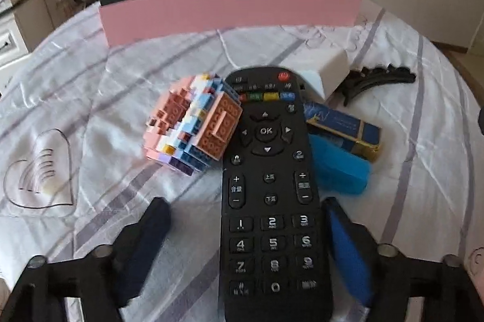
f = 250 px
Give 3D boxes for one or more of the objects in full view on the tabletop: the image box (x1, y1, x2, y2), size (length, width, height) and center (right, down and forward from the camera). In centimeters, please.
1. colorful building block toy: [143, 74, 242, 175]; [4.6, 4.1, 3.9]; [-2.7, -1.5, 11.9] cm

